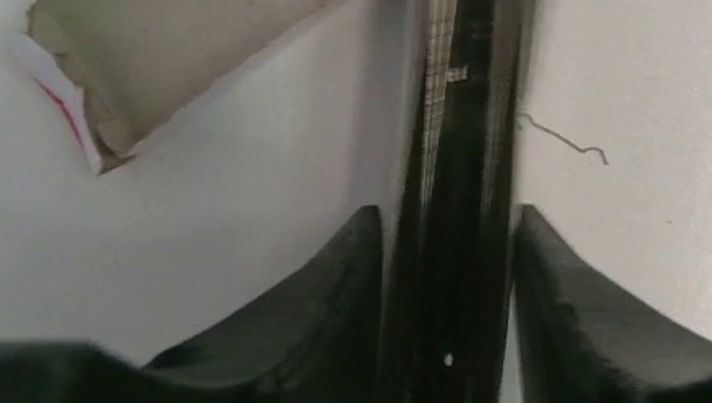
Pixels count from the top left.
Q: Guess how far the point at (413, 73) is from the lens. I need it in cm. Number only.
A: 12.9
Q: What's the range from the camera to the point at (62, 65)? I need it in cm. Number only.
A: 16.7
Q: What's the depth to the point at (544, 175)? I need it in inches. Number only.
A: 5.8
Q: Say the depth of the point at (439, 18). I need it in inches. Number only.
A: 4.9
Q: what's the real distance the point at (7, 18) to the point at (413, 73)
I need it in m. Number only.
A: 0.102
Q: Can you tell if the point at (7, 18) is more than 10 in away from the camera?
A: No.
